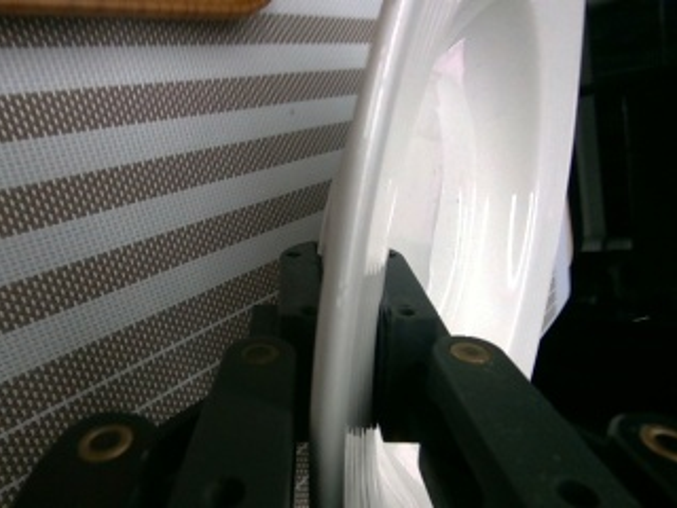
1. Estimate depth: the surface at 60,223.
11.5 cm.
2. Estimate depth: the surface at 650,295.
109.9 cm.
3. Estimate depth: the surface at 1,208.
10.5 cm.
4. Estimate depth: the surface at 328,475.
6.8 cm.
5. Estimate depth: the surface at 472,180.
17.8 cm.
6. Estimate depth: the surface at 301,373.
7.6 cm.
